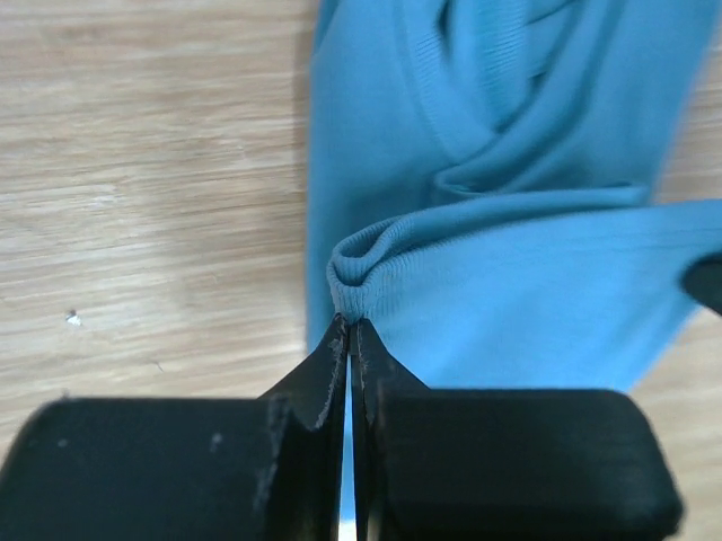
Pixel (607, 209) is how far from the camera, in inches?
Approximately 6.7 inches.

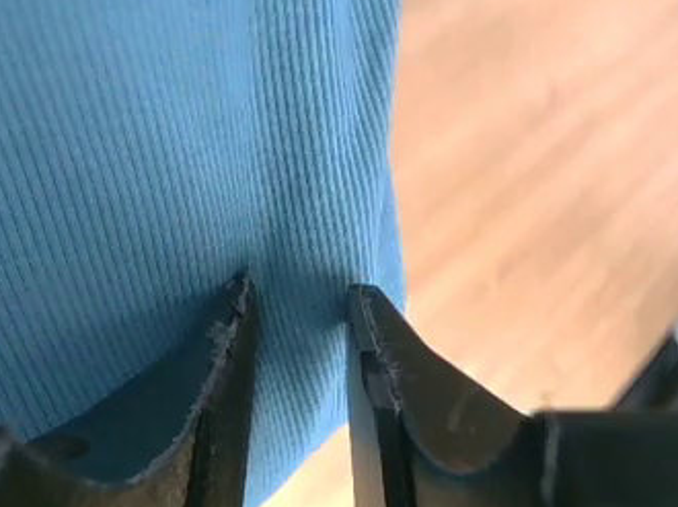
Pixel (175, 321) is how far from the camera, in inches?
Approximately 5.3 inches.

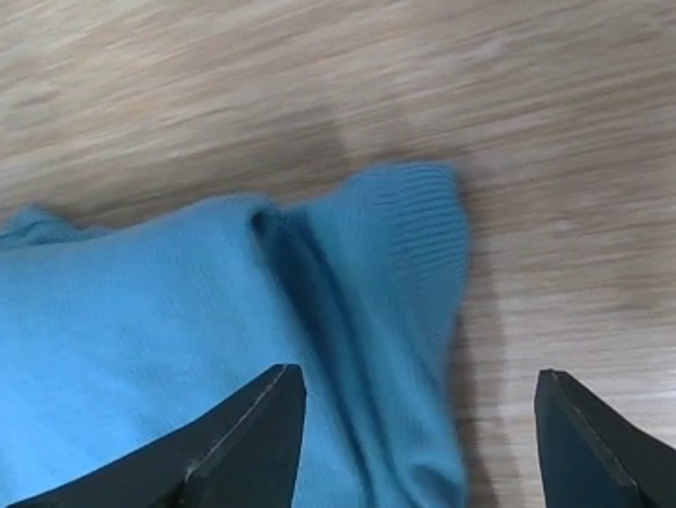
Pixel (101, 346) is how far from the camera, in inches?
Approximately 7.2 inches.

